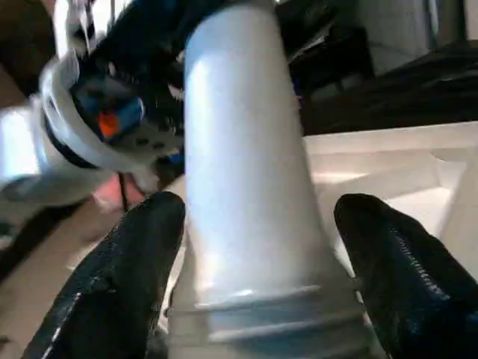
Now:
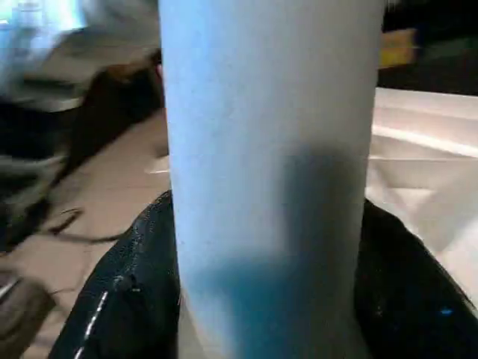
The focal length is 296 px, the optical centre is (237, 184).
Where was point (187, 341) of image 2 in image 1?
out of view
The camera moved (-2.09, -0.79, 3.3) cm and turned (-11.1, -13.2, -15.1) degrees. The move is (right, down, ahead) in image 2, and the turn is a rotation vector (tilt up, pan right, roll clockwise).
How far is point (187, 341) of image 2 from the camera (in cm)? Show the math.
In image 1: out of view, so can't triangulate
Depth by eye: about 6.8 cm
